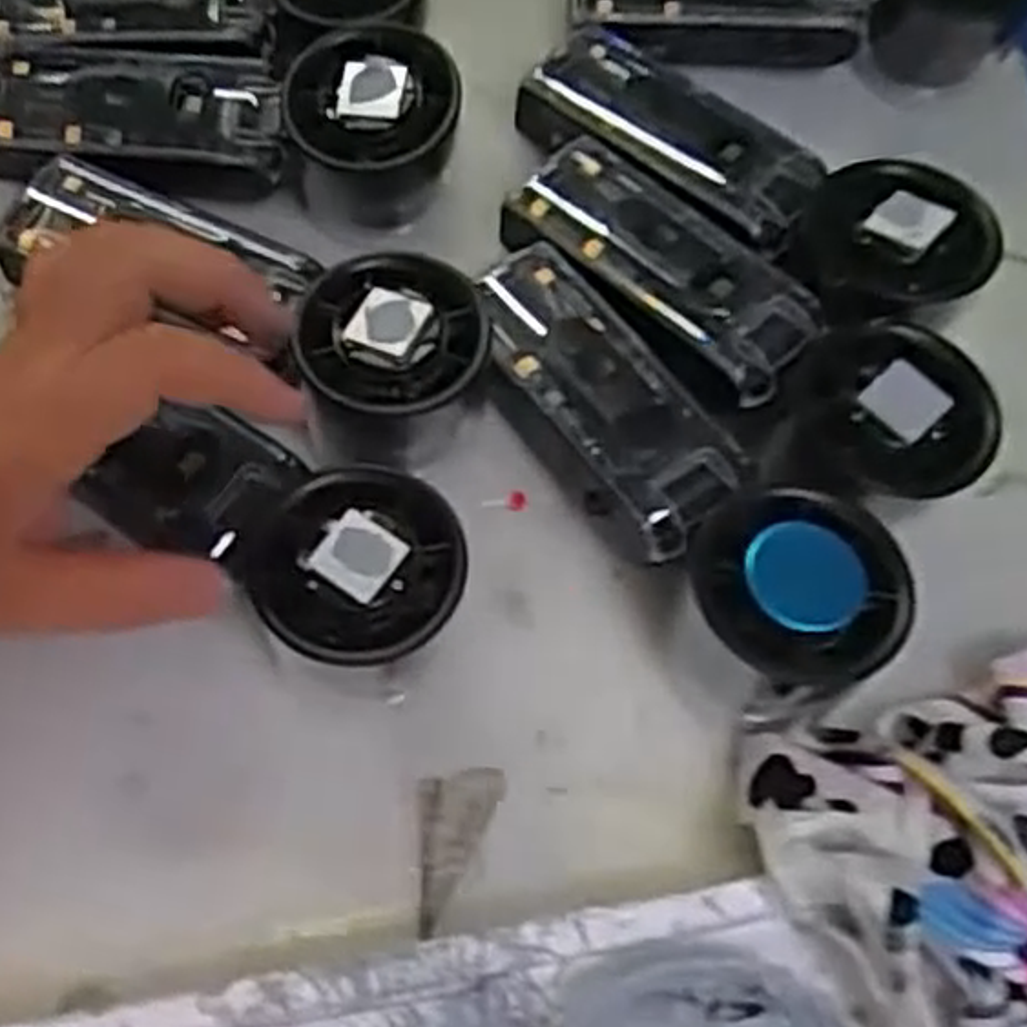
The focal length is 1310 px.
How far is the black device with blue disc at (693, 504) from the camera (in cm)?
40.8
